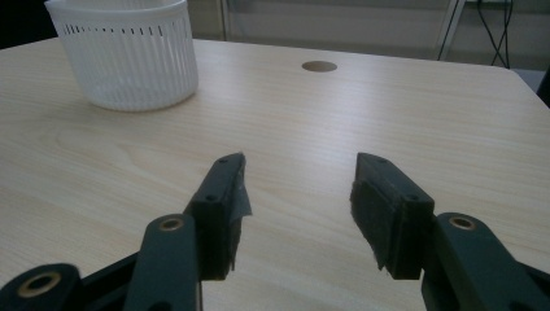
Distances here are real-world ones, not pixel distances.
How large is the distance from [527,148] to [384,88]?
14.6cm

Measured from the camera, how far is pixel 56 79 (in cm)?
38.6

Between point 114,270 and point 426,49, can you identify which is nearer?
point 114,270

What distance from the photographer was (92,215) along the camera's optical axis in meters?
0.18

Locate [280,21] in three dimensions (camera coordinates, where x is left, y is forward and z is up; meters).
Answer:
(-0.036, 1.579, 0.753)

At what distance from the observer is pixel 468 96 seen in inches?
12.08

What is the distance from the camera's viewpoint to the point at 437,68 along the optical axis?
14.92 inches

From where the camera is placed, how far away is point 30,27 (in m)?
0.82

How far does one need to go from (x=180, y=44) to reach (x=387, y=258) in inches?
10.96

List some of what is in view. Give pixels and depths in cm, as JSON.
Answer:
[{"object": "cup", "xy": [126, 55], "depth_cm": 26.1}]

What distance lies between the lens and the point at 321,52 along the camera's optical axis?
1.470 feet

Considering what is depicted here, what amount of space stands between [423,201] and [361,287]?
0.09 meters

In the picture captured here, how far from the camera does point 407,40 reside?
142.5cm

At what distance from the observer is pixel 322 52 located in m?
0.45

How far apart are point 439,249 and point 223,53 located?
17.90 inches

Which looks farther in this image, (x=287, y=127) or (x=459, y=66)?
(x=459, y=66)

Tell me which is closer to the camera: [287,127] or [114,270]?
[114,270]

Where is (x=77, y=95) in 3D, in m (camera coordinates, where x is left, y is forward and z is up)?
(0.240, 0.340, 0.073)
